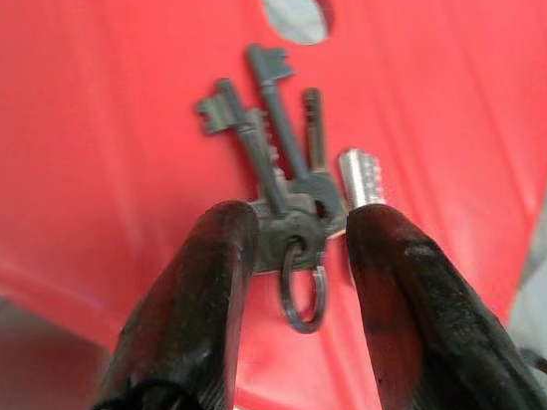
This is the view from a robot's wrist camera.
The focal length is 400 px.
How far does the camera sit from the point at (537, 1)? [millimeters]
Answer: 189
How far does the camera sit from the point at (60, 254)? [millimeters]
Answer: 103
How far does the camera sit from the point at (265, 95)? [millimeters]
Answer: 128
How far does the camera sit from the point at (211, 192)? [millimeters]
Answer: 121
How far does the camera sit from the point at (247, 401)? [millimeters]
Answer: 114
How far does the camera sit from the point at (258, 37)? [millimeters]
Answer: 134
